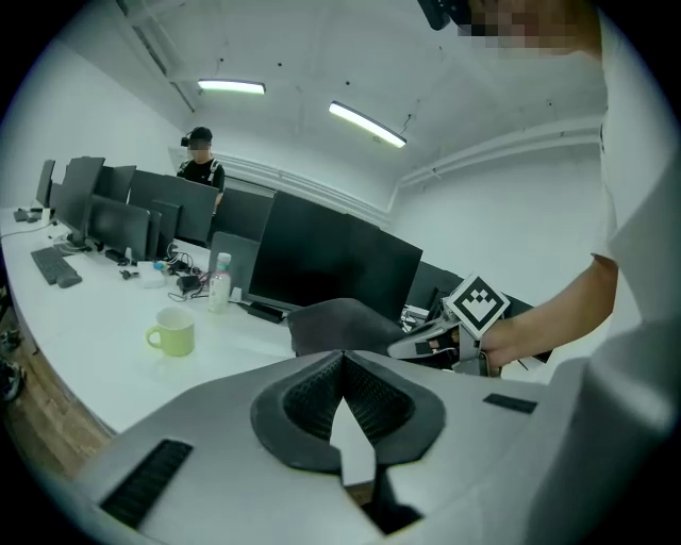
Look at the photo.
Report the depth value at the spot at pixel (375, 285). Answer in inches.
21.0 inches
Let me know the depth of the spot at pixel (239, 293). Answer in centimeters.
58.3 centimeters
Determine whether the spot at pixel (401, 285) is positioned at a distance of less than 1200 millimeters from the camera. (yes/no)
yes
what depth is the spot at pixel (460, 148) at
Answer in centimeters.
191.0 centimeters
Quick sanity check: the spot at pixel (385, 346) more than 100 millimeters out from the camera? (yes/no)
yes
